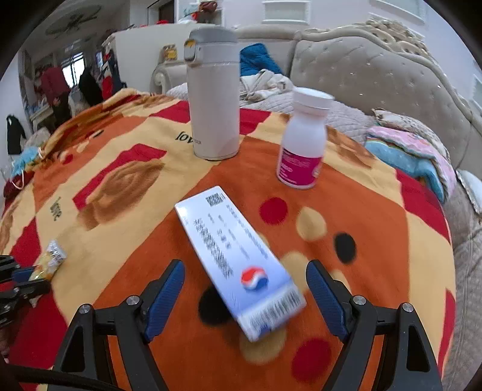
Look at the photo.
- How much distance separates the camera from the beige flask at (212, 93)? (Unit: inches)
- About 6.8 in
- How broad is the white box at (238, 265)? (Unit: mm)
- About 45 mm
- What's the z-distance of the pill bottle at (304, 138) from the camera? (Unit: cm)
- About 16.4 cm
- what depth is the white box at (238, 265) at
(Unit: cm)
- About 12.1 cm
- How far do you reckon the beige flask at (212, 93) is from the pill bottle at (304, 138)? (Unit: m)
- About 0.111 m
